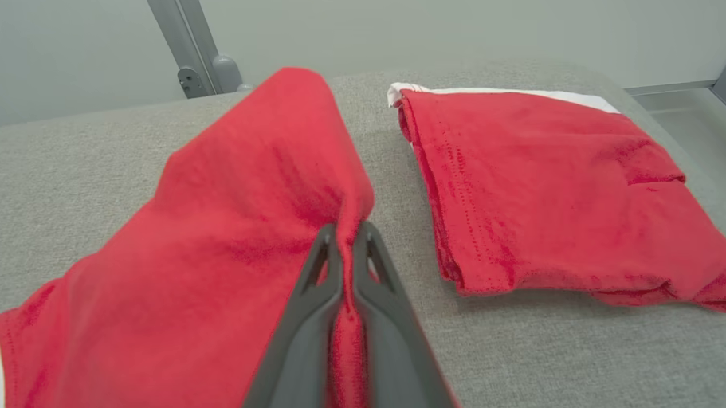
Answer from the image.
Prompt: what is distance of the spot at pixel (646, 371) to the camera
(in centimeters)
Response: approximately 18.9 centimeters

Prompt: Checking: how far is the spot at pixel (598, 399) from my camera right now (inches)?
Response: approximately 7.1 inches

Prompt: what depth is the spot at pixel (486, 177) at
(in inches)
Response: approximately 8.0 inches

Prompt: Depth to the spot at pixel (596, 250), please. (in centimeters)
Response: approximately 18.8 centimeters

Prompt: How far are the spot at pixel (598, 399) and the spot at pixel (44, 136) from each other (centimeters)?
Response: approximately 42.9 centimeters

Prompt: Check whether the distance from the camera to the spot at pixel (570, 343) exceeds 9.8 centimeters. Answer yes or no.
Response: yes

